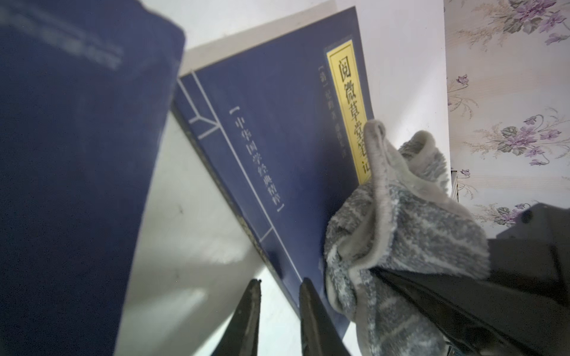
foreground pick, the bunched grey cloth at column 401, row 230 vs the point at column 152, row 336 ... the point at column 152, row 336
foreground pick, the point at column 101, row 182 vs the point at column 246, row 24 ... the point at column 101, row 182
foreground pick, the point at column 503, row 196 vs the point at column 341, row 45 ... the point at column 341, row 45
